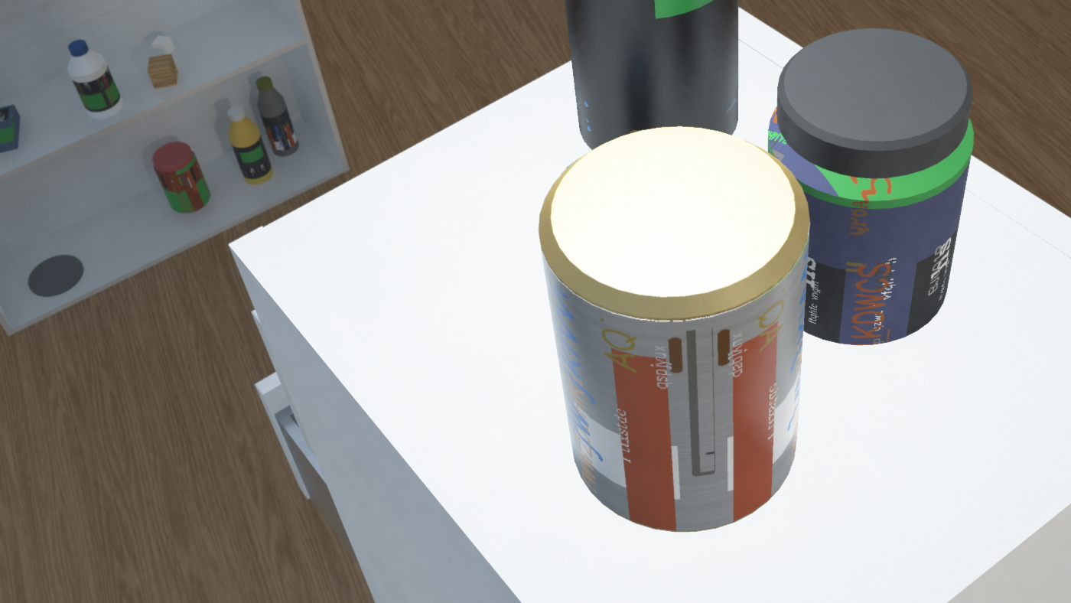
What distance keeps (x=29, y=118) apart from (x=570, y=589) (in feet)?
6.882

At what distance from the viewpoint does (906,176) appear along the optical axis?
1.300 ft

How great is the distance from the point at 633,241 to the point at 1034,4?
2.598 meters

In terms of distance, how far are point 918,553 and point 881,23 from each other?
96.61 inches

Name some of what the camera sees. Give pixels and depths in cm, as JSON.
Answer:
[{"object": "jar", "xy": [875, 177], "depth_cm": 39.3}]

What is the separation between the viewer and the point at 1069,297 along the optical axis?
0.459 metres

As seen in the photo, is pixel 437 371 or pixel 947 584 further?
pixel 437 371

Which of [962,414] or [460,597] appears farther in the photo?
[460,597]

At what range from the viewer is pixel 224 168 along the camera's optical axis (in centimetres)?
259.8

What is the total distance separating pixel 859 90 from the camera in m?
0.402

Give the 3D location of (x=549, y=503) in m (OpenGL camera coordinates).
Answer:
(0.005, -0.066, -0.426)

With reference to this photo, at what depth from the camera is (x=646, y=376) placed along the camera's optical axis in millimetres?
353

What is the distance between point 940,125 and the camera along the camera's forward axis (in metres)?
0.387

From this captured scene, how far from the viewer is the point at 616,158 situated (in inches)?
14.59

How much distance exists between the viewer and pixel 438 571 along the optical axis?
50.2 centimetres

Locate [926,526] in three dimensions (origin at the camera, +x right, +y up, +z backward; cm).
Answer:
(12.1, -7.0, -40.5)

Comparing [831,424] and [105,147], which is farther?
[105,147]

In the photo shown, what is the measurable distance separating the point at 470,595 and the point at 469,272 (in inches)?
4.76
